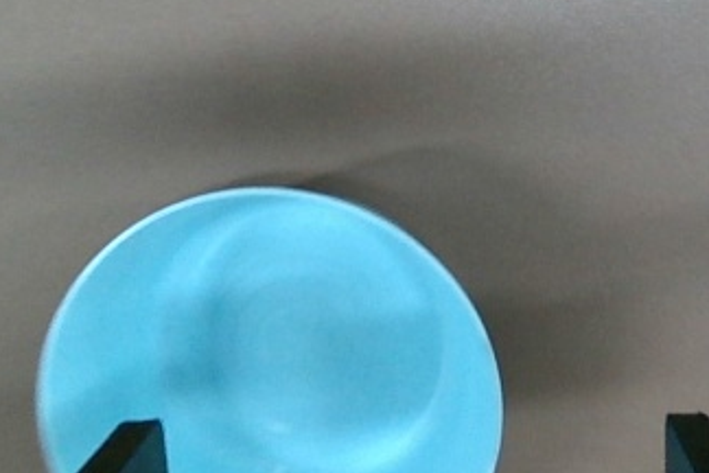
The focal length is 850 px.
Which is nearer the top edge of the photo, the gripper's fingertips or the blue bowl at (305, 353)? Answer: the blue bowl at (305, 353)
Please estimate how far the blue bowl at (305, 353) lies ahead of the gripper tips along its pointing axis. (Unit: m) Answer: 0.101
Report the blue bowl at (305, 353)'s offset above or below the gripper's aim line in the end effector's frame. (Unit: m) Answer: 0.023 down
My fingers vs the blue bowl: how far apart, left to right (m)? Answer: 0.041 left
